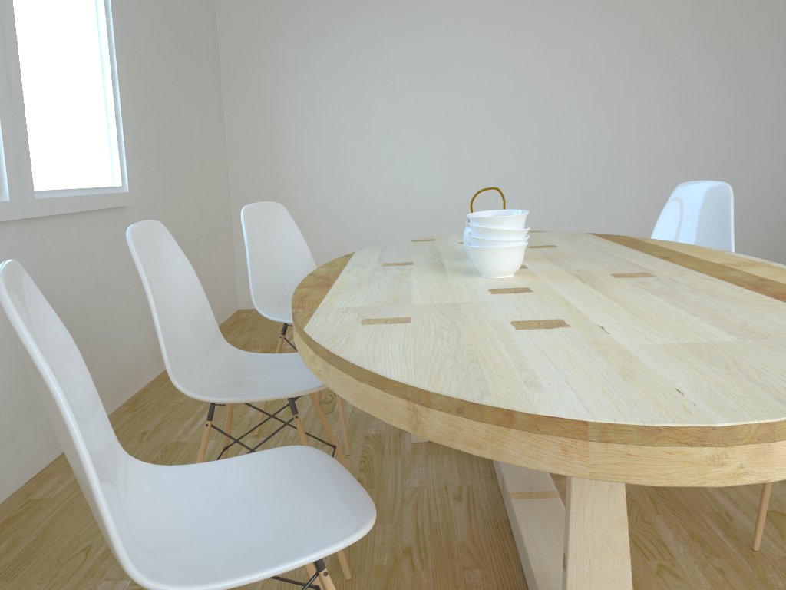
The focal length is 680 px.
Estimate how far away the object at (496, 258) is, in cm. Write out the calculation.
Opposite edges: (465, 248), (526, 246)
Real size ≈ 15.2 cm
Apparent size = √((526 - 465)² + (248 - 246)²) = 61 px
Distance = focal length · real size / apparent size = 680 · 15.2 / 61 = 169.4 cm
